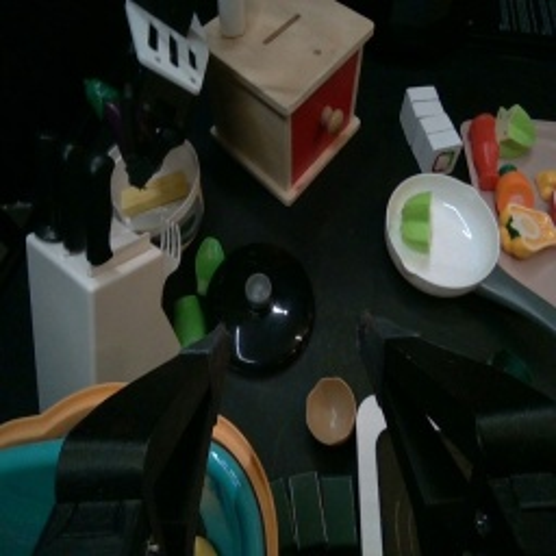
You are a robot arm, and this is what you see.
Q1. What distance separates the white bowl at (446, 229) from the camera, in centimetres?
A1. Roughly 40.2 centimetres from the viewpoint.

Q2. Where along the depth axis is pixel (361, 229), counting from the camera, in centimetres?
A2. The depth is 41.3 centimetres.

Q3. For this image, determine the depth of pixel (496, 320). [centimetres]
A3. Close to 36.0 centimetres.

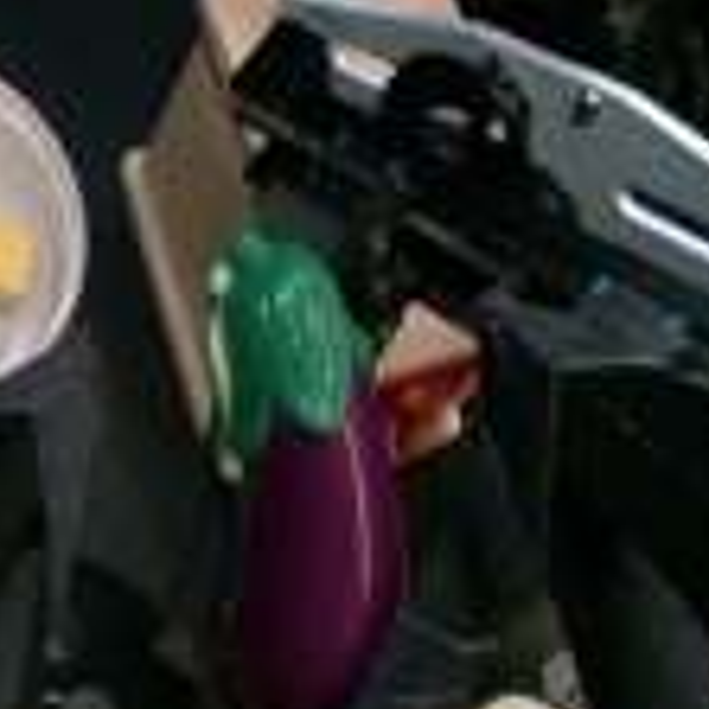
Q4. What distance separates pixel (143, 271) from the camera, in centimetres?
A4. Roughly 50.6 centimetres from the viewpoint.

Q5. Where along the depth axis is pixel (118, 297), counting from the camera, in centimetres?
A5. The depth is 49.2 centimetres.

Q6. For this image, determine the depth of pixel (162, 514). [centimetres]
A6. Close to 45.8 centimetres.

